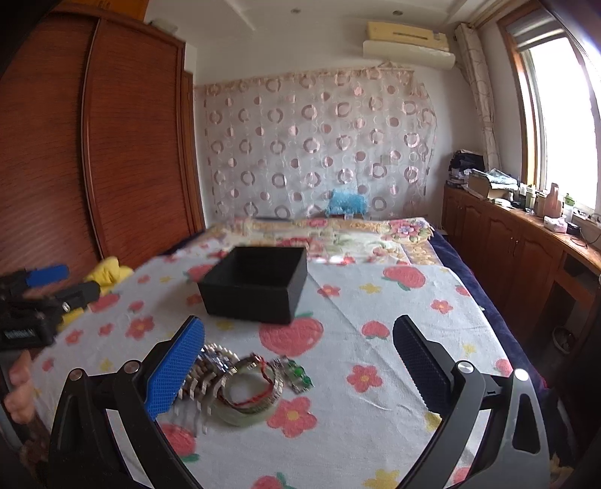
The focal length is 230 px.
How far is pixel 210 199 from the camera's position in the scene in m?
2.324

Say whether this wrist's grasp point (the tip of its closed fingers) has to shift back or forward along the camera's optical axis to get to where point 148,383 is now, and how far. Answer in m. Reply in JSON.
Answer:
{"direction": "back", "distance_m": 0.074}

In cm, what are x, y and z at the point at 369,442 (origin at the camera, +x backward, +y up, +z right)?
(-14.3, -16.3, 6.1)

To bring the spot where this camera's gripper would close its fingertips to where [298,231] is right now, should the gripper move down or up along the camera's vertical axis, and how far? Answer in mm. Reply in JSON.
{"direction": "up", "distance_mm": 172}

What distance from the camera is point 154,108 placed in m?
0.903

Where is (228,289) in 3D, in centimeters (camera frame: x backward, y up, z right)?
(-28.3, -4.6, -8.9)

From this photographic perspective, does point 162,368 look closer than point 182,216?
Yes

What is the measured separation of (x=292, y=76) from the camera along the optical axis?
1.708 m

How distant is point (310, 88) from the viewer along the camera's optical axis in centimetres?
174.1

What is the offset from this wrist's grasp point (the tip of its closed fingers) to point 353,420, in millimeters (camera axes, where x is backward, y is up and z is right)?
(-39, -116, 48)

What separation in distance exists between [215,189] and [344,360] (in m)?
2.381

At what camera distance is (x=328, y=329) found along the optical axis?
11.29 inches

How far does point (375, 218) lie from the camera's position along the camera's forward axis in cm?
212.7

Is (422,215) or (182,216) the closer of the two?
(182,216)

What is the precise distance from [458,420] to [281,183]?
7.381ft

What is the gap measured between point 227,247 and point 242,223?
1.205 feet

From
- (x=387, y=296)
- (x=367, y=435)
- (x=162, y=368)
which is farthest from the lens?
(x=387, y=296)

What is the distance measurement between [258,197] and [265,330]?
209.8 centimetres

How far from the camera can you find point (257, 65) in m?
1.704

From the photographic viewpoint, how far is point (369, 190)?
2063mm

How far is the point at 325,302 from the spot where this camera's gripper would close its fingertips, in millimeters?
218

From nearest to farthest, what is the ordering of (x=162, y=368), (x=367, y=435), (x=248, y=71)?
1. (x=162, y=368)
2. (x=367, y=435)
3. (x=248, y=71)

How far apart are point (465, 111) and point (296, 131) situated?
1.737 meters

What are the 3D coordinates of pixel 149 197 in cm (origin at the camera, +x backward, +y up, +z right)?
(-100.8, 29.3, -78.9)

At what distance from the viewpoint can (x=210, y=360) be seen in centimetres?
22.2

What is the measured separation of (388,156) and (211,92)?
74.60 inches

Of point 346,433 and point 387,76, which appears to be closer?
point 346,433
